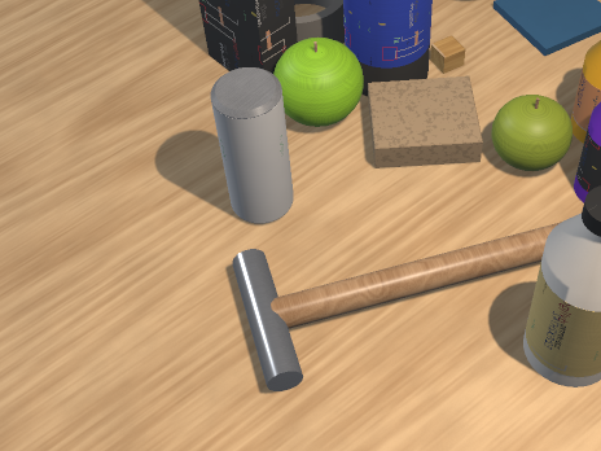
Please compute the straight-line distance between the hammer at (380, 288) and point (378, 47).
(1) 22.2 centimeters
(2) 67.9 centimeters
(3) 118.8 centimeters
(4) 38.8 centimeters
(1)
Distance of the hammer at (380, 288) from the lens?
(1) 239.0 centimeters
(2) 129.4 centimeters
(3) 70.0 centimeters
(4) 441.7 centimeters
(3)
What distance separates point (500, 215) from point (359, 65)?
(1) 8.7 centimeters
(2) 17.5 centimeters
(2)
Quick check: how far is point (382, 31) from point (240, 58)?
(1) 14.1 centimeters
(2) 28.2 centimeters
(1)
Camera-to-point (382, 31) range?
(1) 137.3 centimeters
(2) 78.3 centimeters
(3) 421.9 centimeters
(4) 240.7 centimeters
(2)
